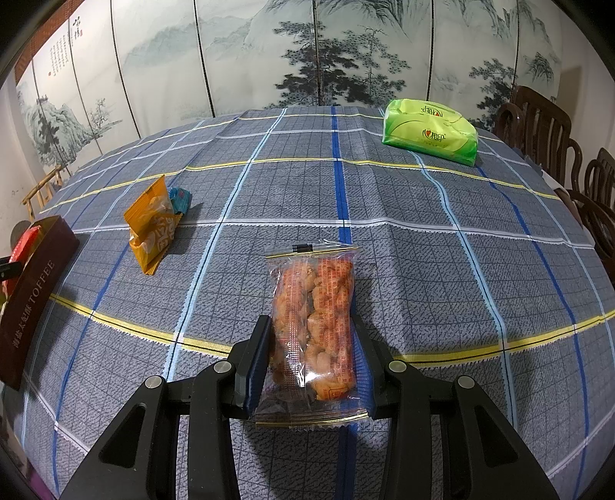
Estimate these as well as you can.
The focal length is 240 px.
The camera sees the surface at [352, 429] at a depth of 3.6 inches.
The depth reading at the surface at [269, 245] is 6.8 inches.
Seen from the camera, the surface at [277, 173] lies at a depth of 9.5 inches.
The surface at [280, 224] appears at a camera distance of 7.4 inches.
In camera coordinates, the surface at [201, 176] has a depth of 10.1 inches.
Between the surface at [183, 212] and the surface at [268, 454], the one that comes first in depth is the surface at [268, 454].
